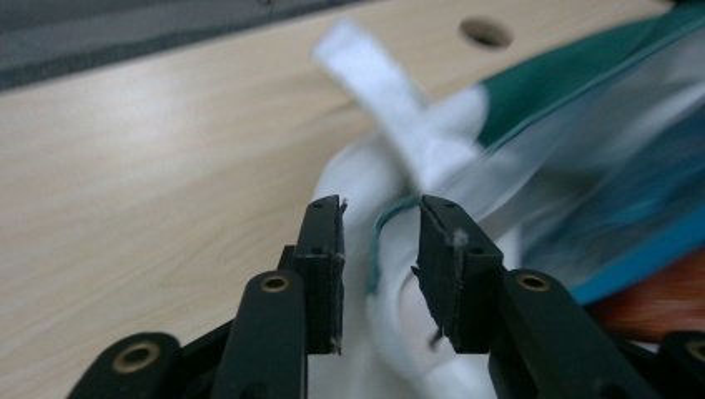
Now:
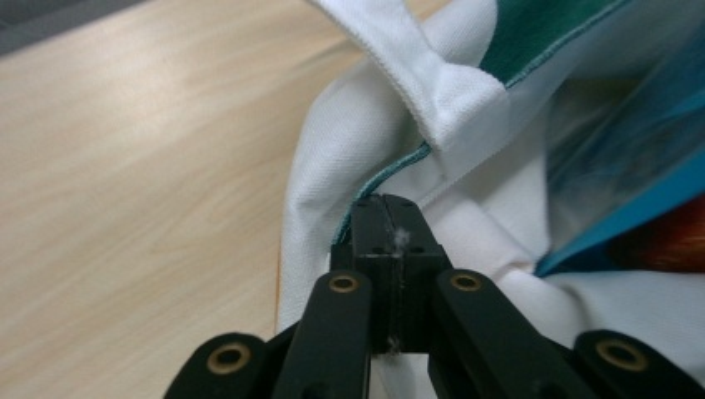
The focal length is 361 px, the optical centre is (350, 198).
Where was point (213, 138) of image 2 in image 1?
[226, 184]
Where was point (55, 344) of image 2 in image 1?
[56, 371]
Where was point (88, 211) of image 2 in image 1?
[101, 242]
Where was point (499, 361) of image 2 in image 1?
on the gripper
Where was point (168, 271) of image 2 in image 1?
[175, 306]
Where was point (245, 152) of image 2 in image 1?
[255, 199]
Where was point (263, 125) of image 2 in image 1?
[273, 176]
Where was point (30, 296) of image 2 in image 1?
[35, 321]
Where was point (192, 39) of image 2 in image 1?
[212, 90]
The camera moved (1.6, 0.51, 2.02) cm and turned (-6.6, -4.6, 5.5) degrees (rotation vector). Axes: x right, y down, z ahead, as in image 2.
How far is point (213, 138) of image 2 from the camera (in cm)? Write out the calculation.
Match in image 1: (226, 184)
Lens distortion: small
Without the rotation = (226, 184) rotated by (6.6, 4.6, -5.5) degrees = (254, 153)
Disparity in x = 254 - 213 = 41 px
Pixels from centre = 254 - 350 = -96 px
Depth = (focal length × move right - pixels from centre × move ahead) / disparity = (361 × 1.6 - (-96) × 2.02) / 41 = (577.6 - (-193.92)) / 41 = 771.52 / 41 = 18.8 cm
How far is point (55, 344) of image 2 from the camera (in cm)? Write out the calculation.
Match in image 1: (56, 371)
Lens distortion: small
Without the rotation = (56, 371) rotated by (6.6, 4.6, -5.5) degrees = (128, 337)
Disparity in x = 128 - 55 = 73 px
Pixels from centre = 128 - 350 = -222 px
Depth = (focal length × move right - pixels from centre × move ahead) / disparity = (361 × 1.6 - (-222) × 2.02) / 73 = (577.6 - (-448.44)) / 73 = 1026.04 / 73 = 14.1 cm
